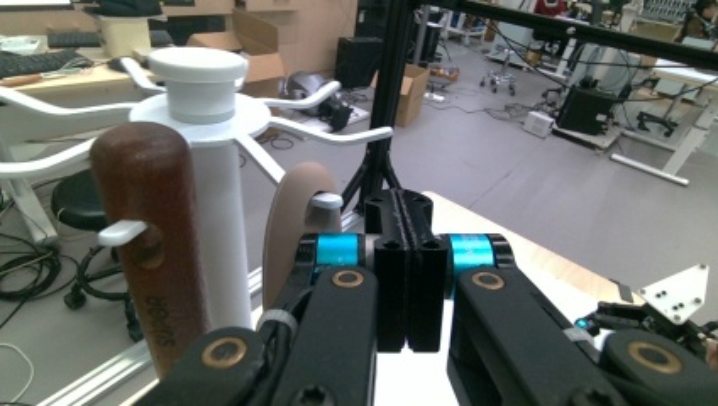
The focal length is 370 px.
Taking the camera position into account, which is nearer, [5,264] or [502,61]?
[5,264]

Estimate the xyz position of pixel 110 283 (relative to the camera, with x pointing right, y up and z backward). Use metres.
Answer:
(-0.856, -0.278, -1.256)

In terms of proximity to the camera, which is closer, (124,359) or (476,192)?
(124,359)

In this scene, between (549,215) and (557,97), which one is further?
(557,97)

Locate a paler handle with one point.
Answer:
(292, 220)

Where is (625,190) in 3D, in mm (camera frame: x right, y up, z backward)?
(1749, 82, -2396)

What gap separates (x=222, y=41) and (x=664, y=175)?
10.377ft

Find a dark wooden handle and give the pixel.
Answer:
(156,246)

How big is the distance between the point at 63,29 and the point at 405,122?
2.03m

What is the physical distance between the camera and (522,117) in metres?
3.26

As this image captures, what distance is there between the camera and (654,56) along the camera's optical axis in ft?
3.05

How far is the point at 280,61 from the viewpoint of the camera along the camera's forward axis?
209.3cm

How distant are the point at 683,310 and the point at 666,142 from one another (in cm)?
355.6

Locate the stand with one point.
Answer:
[207, 170]

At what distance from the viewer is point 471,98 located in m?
3.51

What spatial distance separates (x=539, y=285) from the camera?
0.67 m

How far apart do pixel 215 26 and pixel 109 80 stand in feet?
4.72

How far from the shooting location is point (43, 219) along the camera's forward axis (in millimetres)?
1417

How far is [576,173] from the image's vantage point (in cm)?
250.5

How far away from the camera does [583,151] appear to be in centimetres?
284.7
